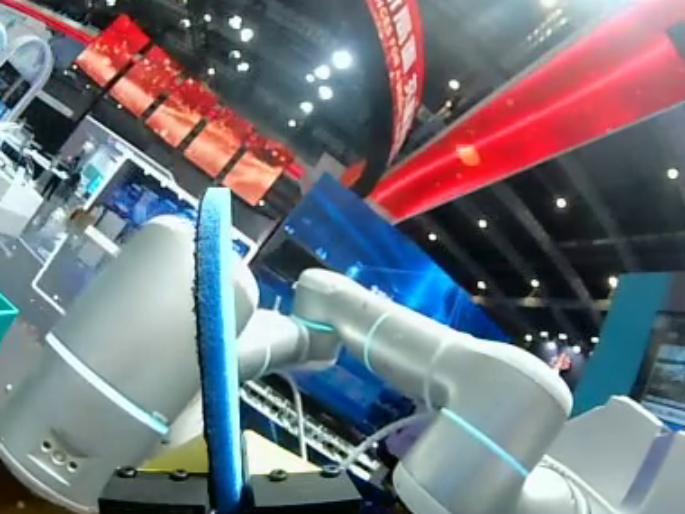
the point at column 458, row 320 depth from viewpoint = 2.59 m
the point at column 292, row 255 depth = 2.51 m
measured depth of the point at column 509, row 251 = 5.83 m
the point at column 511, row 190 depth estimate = 4.82 m
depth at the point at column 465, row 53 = 3.67 m
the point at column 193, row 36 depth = 5.27 m
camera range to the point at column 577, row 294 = 5.37 m
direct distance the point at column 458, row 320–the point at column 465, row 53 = 2.94 m
